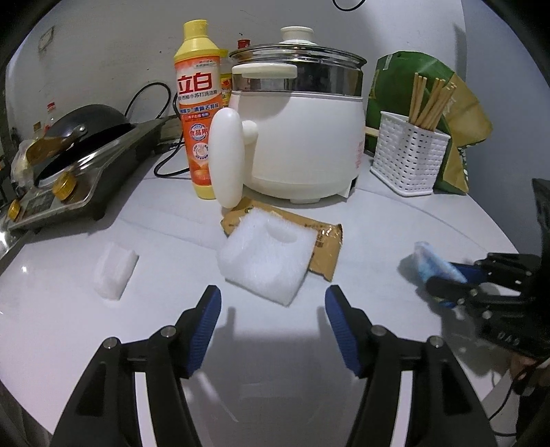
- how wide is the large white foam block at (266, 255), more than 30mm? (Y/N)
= Y
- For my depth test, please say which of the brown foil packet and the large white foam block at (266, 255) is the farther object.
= brown foil packet
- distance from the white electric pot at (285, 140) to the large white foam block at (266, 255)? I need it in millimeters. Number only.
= 113
